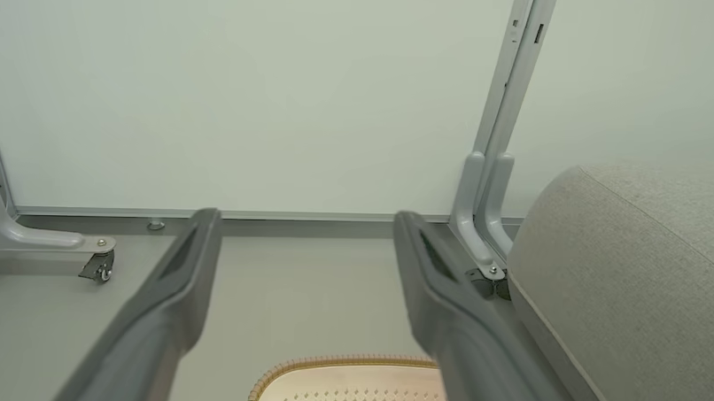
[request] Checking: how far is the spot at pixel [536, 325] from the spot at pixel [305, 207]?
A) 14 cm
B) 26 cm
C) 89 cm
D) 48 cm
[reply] D) 48 cm
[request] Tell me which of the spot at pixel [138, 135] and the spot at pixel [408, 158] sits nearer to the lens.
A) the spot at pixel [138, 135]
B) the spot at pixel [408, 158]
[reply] A) the spot at pixel [138, 135]
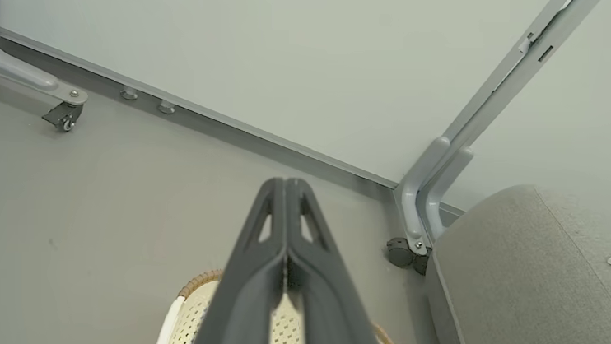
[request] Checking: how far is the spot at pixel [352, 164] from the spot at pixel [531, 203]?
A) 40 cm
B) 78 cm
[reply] A) 40 cm
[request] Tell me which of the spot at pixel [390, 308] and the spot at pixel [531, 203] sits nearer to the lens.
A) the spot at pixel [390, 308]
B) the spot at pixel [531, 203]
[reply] B) the spot at pixel [531, 203]
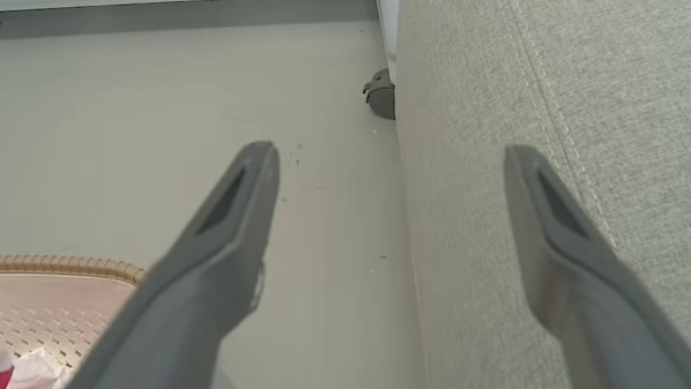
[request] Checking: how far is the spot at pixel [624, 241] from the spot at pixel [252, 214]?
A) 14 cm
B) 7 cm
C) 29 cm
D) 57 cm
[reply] A) 14 cm
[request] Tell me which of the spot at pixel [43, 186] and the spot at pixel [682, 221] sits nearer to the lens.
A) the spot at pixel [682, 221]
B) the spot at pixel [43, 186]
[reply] A) the spot at pixel [682, 221]
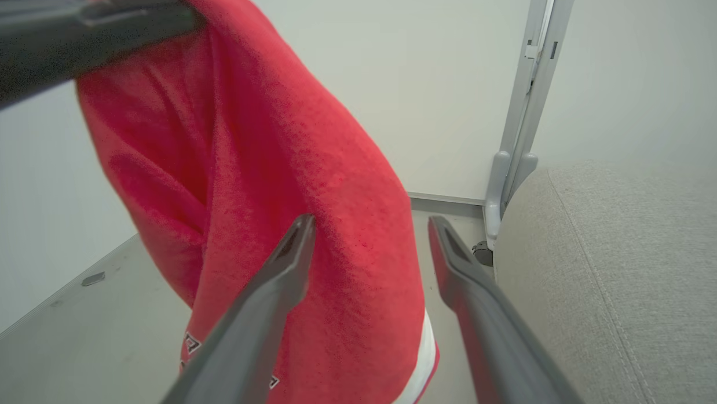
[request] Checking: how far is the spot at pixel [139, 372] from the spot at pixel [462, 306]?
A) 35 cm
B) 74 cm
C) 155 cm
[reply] B) 74 cm
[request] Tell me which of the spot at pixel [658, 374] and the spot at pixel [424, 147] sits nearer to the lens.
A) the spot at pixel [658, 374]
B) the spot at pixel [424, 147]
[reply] A) the spot at pixel [658, 374]
